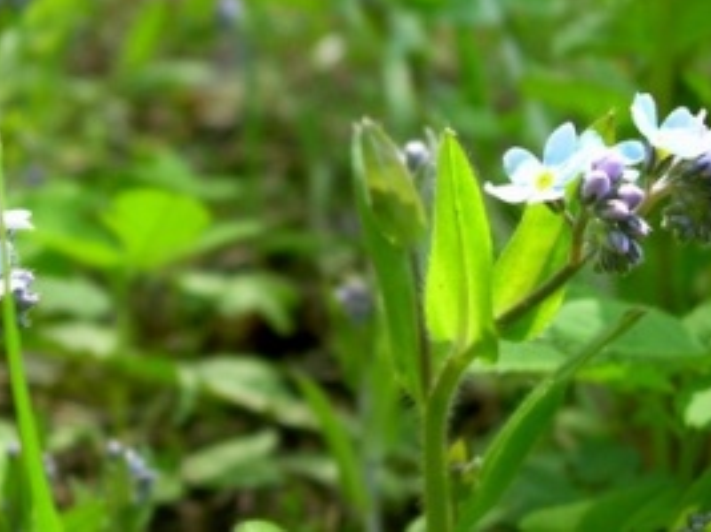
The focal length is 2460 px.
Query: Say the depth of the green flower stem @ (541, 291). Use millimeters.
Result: 192 millimeters.
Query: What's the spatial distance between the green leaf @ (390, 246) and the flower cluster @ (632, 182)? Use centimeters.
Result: 2.5 centimeters.
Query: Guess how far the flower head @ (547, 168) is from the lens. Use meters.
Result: 0.189 meters.
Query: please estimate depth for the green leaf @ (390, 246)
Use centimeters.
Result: 20.5 centimeters.
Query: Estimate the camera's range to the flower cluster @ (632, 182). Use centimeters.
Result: 18.9 centimeters.
